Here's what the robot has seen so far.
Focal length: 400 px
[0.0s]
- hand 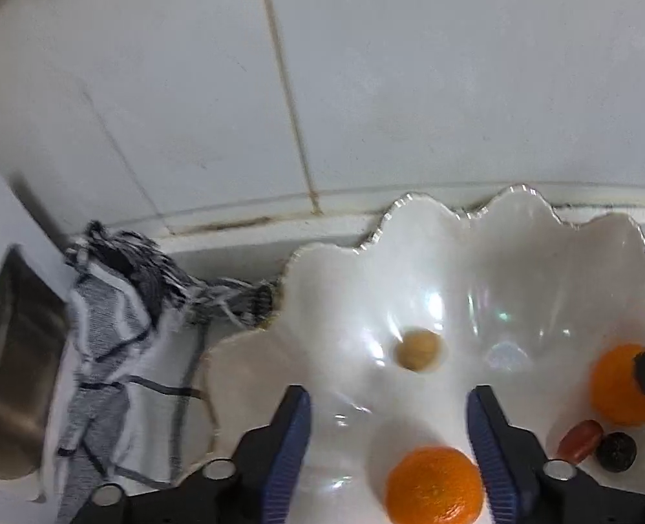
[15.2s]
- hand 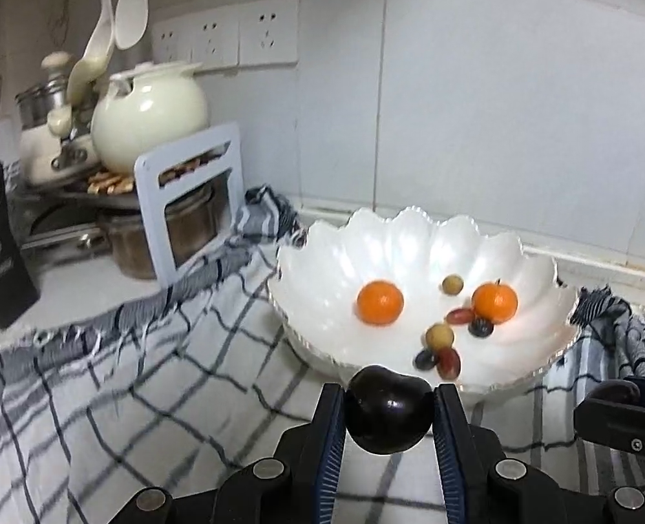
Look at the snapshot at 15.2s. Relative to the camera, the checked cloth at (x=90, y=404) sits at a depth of 28.3 cm.
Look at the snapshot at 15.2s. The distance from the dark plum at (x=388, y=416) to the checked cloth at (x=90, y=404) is 29.2 cm.
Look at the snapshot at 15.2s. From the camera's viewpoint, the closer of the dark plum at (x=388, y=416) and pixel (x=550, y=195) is the dark plum at (x=388, y=416).
